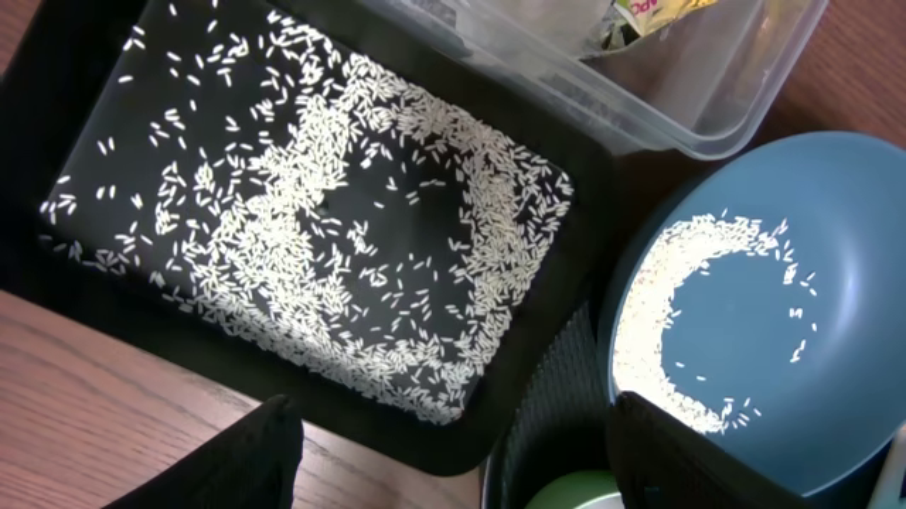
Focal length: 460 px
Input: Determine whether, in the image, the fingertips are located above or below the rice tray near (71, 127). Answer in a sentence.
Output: In the image, the fingertips are below the rice tray near (71, 127).
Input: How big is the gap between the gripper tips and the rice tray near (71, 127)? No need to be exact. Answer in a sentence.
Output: Measured from the fingertips, the rice tray near (71, 127) is 256 mm away.
